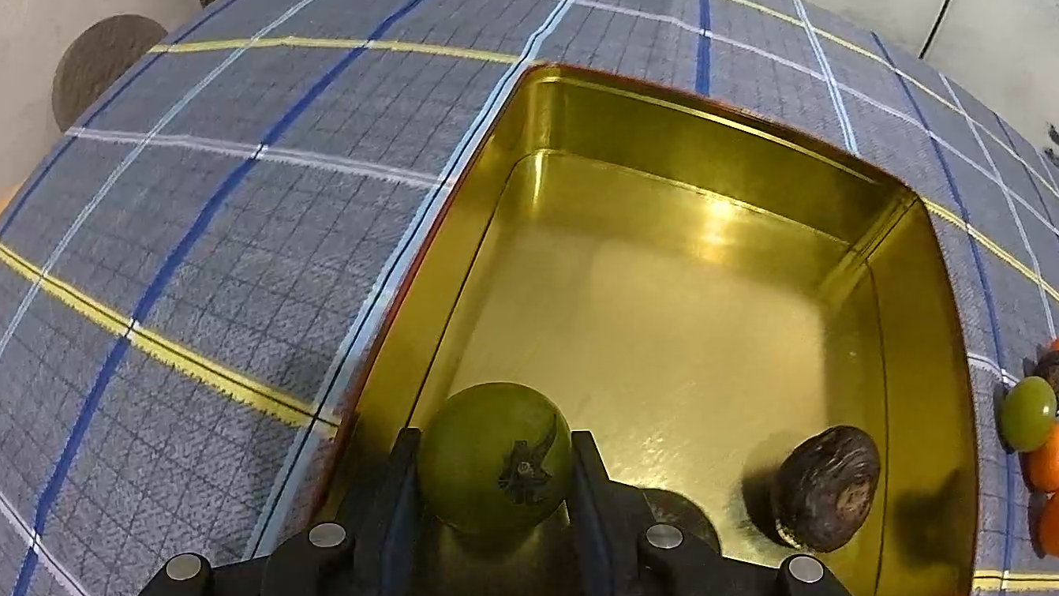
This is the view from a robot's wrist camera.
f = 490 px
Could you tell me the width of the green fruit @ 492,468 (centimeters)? 3.3 cm
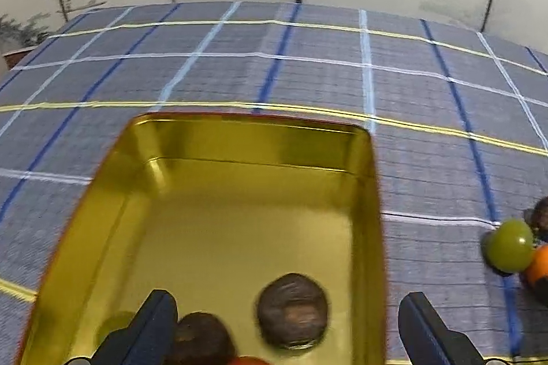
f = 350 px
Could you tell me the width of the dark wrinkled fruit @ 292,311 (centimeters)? 3.7 cm
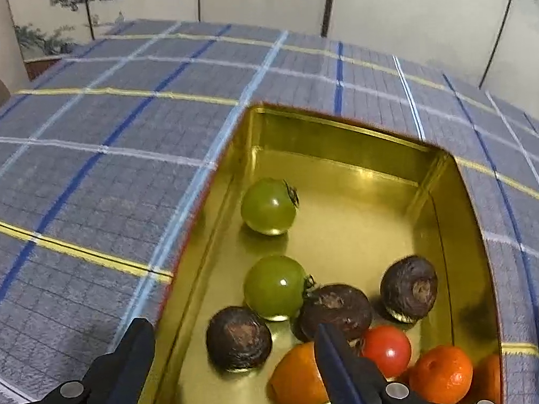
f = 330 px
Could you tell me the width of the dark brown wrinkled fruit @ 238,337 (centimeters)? 3.3 cm
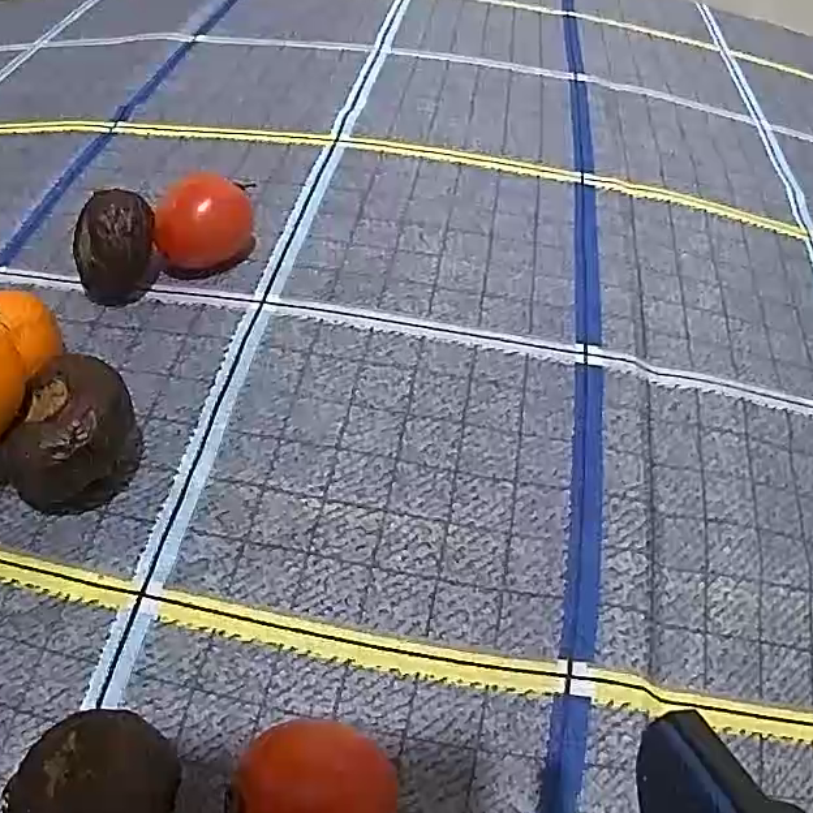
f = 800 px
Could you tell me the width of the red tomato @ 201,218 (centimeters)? 3.2 cm
